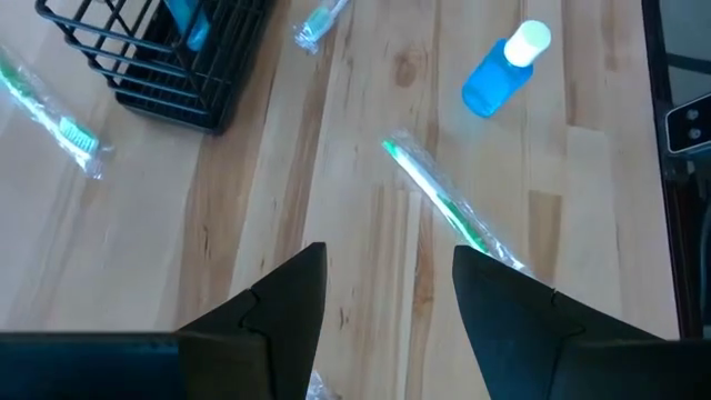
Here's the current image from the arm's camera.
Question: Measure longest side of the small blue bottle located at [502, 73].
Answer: 9 cm.

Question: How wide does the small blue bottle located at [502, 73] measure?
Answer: 4 cm.

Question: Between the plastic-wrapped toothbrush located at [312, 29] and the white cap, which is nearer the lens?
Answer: The white cap.

